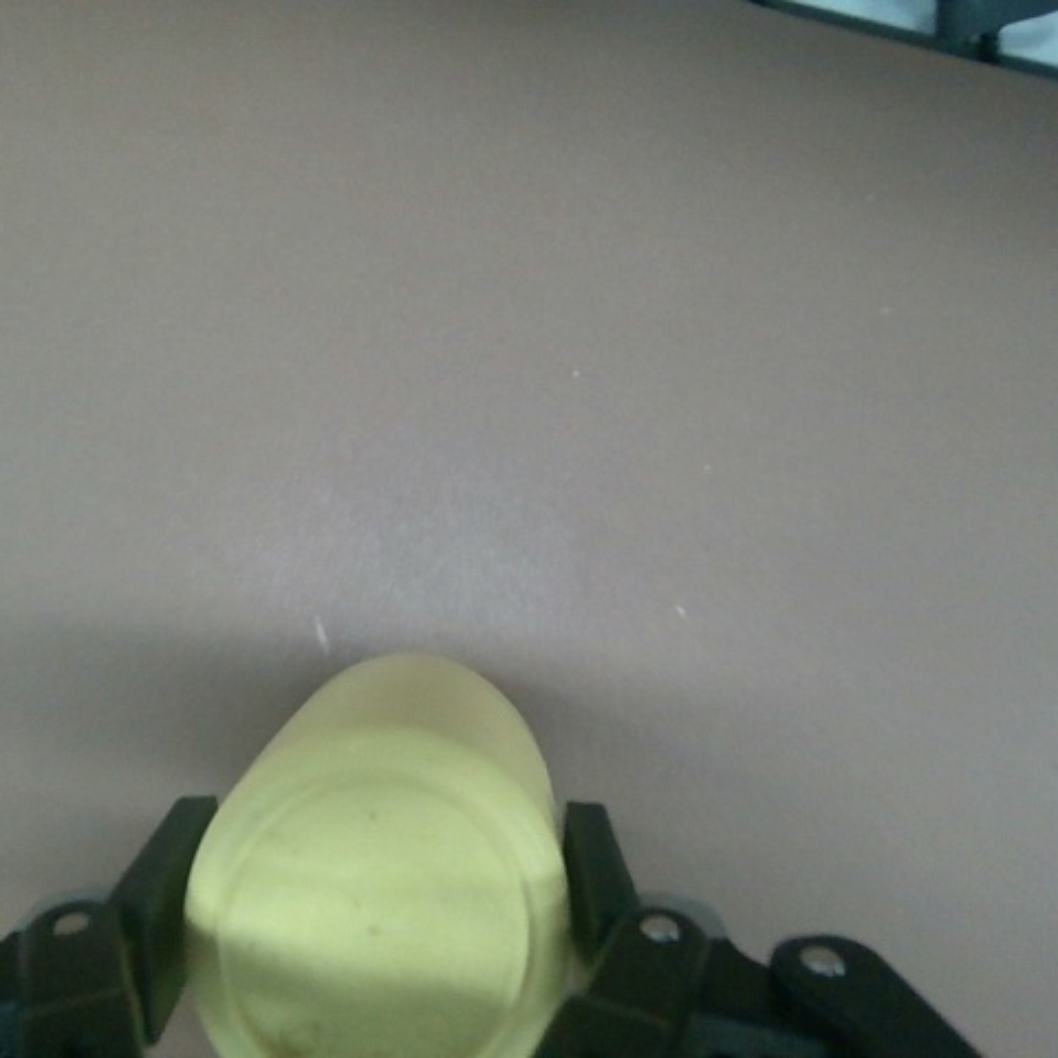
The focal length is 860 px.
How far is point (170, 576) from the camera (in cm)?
22.3
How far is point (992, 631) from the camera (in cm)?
22.8
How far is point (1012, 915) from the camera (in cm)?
21.8
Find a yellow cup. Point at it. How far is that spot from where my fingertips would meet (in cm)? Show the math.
Where the fingertips would meet: at (396, 843), depth ~ 16.4 cm
Yellow cup: at (375, 882), depth ~ 12.6 cm
Ahead = object depth - fingertip depth = 12.6 - 16.4 = -3.8 cm
Right of the fingertips ~ -0.1 cm
Down from the fingertips ~ -0.8 cm
Straight-line distance = sqrt(ahead**2 + right**2 + down**2) = sqrt((-3.8)**2 + (-0.1)**2 + (-0.8)**2) = 3.9 cm
